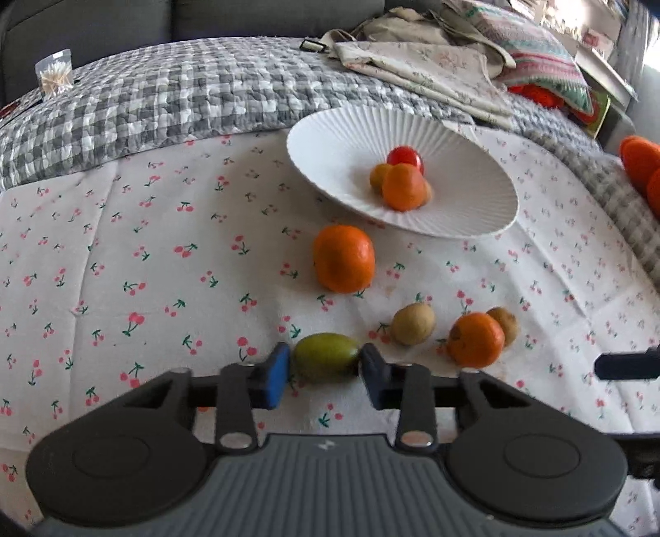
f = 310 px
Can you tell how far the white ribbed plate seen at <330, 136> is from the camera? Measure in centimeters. 28.0
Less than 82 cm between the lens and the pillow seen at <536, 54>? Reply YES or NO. YES
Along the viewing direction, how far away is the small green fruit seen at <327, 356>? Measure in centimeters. 14.8
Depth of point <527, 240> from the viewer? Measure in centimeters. 26.2
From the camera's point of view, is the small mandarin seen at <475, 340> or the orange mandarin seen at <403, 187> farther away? orange mandarin
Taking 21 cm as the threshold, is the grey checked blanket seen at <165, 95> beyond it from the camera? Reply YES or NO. YES
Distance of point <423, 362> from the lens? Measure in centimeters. 17.4
